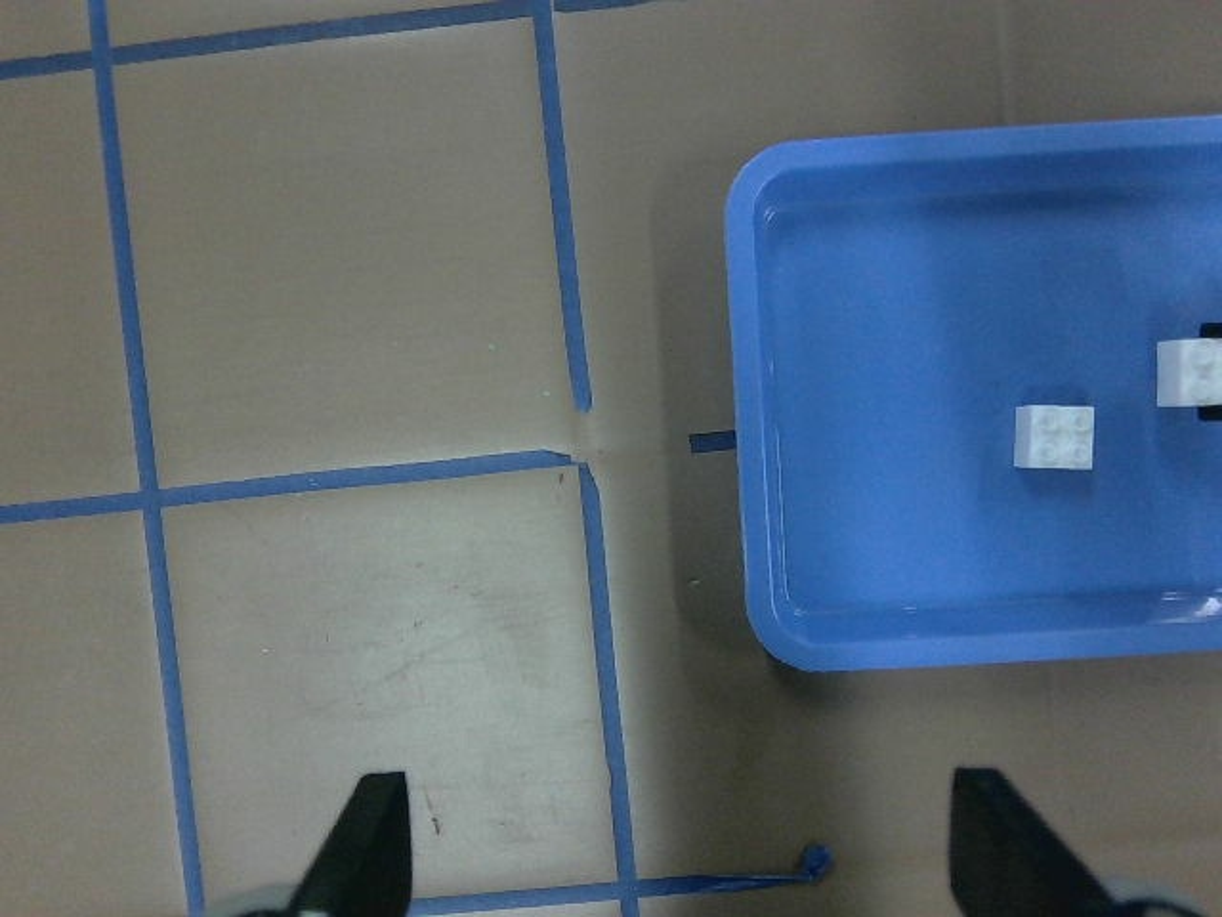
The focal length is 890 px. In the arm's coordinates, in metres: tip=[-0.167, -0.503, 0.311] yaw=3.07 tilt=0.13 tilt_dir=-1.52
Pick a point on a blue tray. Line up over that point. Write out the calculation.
Blue tray: at (930, 285)
Going straight down, the gripper lands at: (653, 574)
Error right in the image: about 0.150 m
Error up in the image: about 0.152 m
Image right, in the arm's axes = (cos(yaw), sin(yaw)) = (cos(3.07), sin(3.07)) = (-0.997, 0.072)
Image up, in the arm's axes = (-sin(yaw), cos(yaw)) = (-0.072, -0.997)
Move = error right * image right + error up * image up = 0.150 * (-0.997, 0.072) + 0.152 * (-0.072, -0.997) = (-0.160, -0.141) m
Goal = tip + move = (-0.167, -0.503) + (-0.160, -0.141) = (-0.327, -0.644) m
Length of the move = sqrt((-0.160)^2 + (-0.141)^2) = 0.213 m
Lined up before moving (within 0.02 m)? 0.213 >= 0.02, so no
